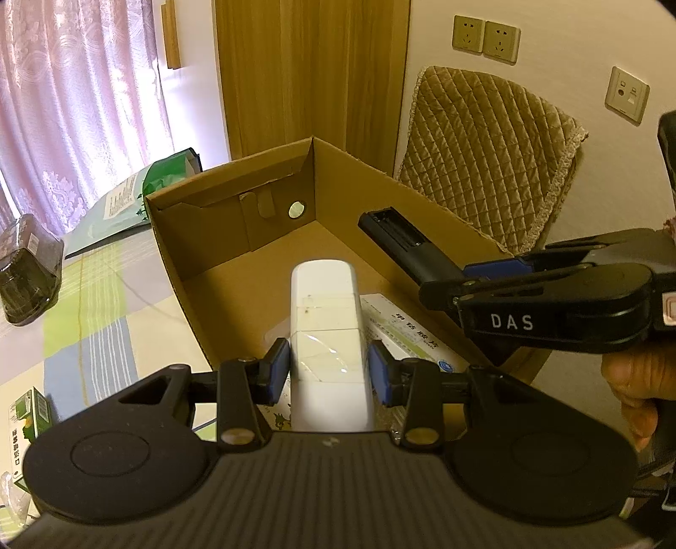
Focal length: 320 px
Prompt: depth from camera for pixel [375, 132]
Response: 0.79 m.

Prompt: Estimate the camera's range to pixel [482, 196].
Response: 0.63 m.

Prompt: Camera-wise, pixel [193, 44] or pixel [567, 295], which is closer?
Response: Pixel [567, 295].

